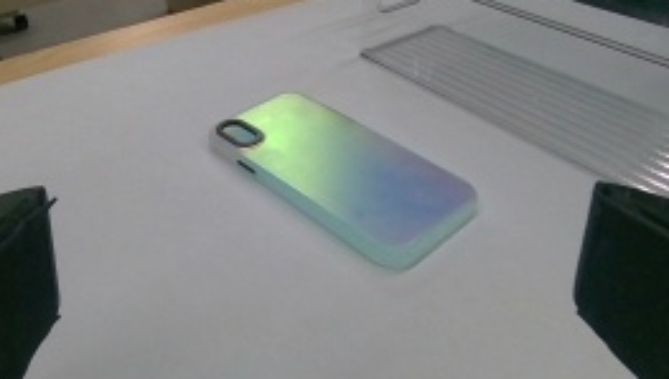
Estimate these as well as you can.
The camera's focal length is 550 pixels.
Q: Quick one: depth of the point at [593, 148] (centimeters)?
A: 34.5 centimeters
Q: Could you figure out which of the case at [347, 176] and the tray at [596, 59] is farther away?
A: the tray
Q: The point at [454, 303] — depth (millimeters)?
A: 246 millimeters
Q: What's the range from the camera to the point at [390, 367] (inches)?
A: 8.6 inches
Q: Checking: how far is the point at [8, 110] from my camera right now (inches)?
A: 13.8 inches
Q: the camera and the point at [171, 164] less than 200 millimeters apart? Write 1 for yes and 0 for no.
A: 0
